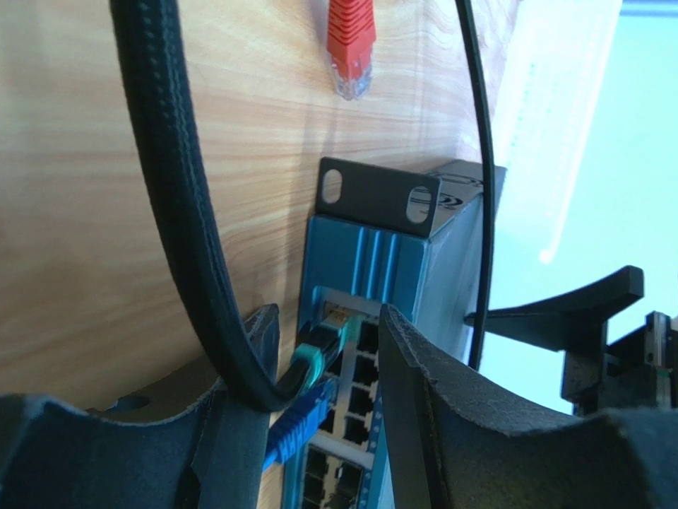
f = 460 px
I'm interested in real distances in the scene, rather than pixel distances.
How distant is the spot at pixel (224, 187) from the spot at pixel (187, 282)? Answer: That's roughly 6 centimetres.
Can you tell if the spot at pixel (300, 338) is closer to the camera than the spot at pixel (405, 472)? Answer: no
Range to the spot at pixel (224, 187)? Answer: Estimated at 12 centimetres.
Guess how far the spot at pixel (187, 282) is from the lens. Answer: About 6 centimetres.
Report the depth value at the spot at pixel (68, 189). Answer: The camera is 8 centimetres from the spot at pixel (68, 189).
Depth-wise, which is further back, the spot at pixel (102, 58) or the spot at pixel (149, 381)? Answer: The spot at pixel (149, 381), by depth.
